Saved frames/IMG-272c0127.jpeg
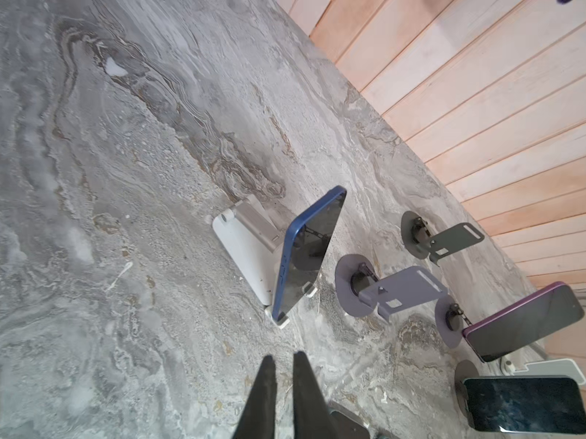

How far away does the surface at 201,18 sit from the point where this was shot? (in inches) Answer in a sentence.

That's 13.4 in.

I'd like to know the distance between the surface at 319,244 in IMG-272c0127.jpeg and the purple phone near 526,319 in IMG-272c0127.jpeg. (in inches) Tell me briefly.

Best guess: 14.4 in.

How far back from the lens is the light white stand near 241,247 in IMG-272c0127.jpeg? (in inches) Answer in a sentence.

Its depth is about 10.7 in.

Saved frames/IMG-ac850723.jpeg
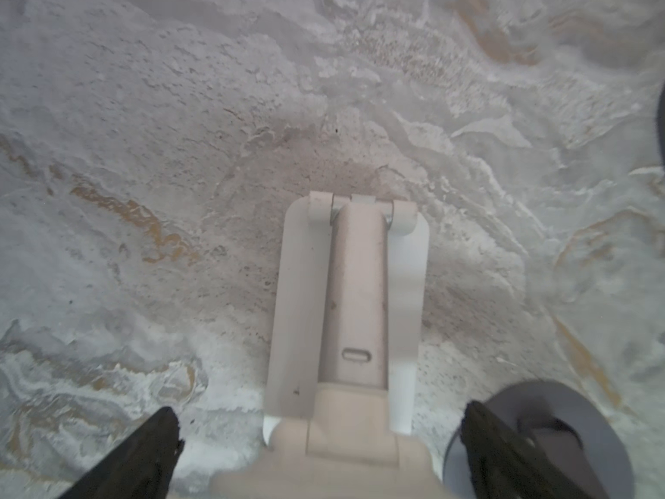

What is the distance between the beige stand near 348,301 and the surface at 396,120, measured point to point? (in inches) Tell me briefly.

Around 3.6 in, point to point.

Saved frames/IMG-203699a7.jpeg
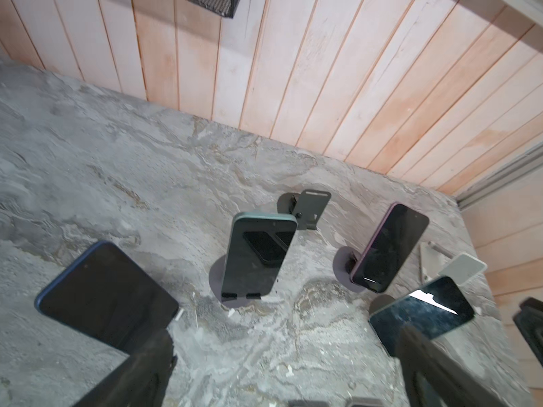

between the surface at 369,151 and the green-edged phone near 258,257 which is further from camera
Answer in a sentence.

That's the surface at 369,151.

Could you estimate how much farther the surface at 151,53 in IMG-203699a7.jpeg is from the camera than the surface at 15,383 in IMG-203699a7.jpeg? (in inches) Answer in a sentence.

I'd say 7.6 in.

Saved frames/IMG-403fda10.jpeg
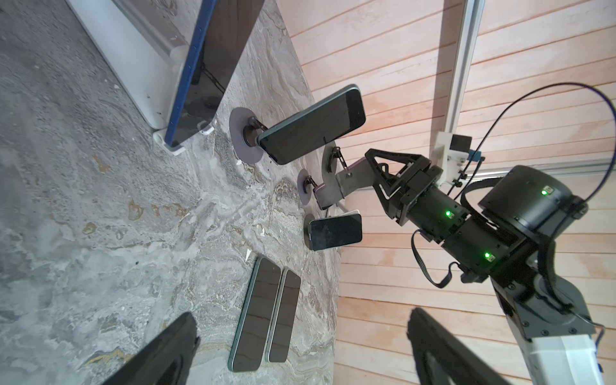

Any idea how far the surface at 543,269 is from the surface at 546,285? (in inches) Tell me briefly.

Roughly 0.6 in in a straight line.

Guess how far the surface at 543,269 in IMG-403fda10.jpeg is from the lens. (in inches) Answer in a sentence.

That's 9.0 in.

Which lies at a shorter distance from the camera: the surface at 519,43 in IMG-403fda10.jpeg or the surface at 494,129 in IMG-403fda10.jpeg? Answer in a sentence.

That's the surface at 519,43 in IMG-403fda10.jpeg.

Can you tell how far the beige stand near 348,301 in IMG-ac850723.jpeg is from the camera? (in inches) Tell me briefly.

3.9 in.

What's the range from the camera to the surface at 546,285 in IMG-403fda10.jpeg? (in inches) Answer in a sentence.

It's 8.9 in away.

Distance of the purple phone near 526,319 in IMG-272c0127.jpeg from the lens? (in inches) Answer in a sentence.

It's roughly 14.5 in from the lens.

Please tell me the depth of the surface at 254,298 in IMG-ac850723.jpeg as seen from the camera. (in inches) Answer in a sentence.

Its depth is about 5.5 in.

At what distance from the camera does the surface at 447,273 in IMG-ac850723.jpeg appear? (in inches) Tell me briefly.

5.6 in or so.

